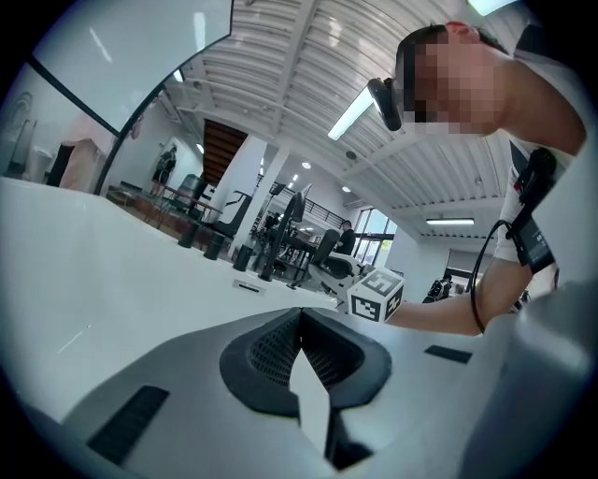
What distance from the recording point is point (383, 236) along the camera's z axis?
5448 mm

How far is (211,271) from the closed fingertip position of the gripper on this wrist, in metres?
0.40

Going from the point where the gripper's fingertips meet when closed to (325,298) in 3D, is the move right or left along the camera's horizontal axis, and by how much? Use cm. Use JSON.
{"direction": "right", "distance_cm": 9.9}

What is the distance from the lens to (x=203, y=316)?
38.2 centimetres

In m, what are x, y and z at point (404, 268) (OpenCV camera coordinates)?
(3.825, 1.119, 4.491)

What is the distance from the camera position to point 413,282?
13.239 feet

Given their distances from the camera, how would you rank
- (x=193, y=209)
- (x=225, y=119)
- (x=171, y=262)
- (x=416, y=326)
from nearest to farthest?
(x=416, y=326), (x=171, y=262), (x=225, y=119), (x=193, y=209)

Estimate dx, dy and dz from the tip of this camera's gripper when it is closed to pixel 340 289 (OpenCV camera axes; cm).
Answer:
(7.1, 4.7, 15.5)

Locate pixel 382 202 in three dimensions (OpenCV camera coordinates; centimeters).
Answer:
(236.5, -105.0, 368.3)

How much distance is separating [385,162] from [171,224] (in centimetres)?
448.1

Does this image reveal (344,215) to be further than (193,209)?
Yes

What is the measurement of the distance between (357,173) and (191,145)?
5687mm

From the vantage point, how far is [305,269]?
2.83 m

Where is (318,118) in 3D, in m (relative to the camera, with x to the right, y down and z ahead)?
(0.311, -2.157, 2.064)

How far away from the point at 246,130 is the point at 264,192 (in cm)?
161.0

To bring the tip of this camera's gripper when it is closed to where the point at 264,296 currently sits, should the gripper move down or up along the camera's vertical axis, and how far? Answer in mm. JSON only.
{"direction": "down", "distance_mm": 143}

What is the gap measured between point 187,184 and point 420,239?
7.78m

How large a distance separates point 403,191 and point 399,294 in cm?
376.8

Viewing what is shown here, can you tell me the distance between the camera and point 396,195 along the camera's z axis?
10.429ft

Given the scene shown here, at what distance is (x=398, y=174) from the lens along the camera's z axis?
8.153 feet

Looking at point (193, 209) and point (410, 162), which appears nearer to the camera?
point (410, 162)

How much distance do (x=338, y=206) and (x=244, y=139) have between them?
4428 mm

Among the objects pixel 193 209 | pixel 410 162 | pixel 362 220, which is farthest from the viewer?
pixel 362 220

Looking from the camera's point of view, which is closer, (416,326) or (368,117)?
(416,326)

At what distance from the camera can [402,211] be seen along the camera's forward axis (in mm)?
3514

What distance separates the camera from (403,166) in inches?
87.68

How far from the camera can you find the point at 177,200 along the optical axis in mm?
3049
